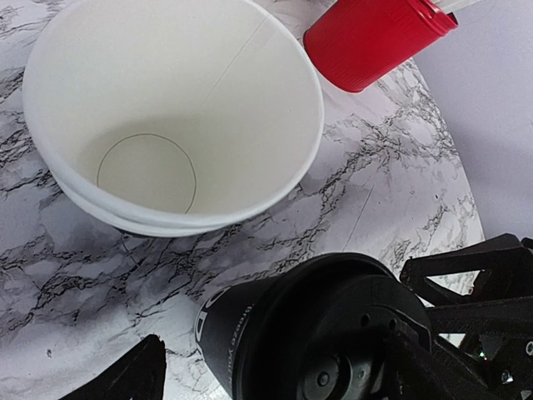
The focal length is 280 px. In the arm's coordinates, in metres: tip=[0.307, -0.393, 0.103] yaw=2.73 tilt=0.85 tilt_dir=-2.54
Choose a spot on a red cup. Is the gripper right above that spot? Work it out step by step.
Red cup: pixel (363, 37)
Going straight down, the gripper lands at: (274, 351)
Error right in the picture ≈ 0.125 m
Error up in the picture ≈ 0.252 m
Picture right, in the arm's axes = (cos(yaw), sin(yaw)) = (cos(2.73), sin(2.73)) = (-0.916, 0.400)
Picture up, in the arm's axes = (-sin(yaw), cos(yaw)) = (-0.400, -0.916)
Move = error right × picture right + error up × picture up = 0.125 × (-0.916, 0.400) + 0.252 × (-0.400, -0.916) = (-0.215, -0.181) m
New position = tip + move = (0.307, -0.393) + (-0.215, -0.181) = (0.092, -0.574) m
Length of the move = √((-0.215)² + (-0.181)²) = 0.281 m
Lined up (within 0.02 m)? 0.281 ≥ 0.02, so no
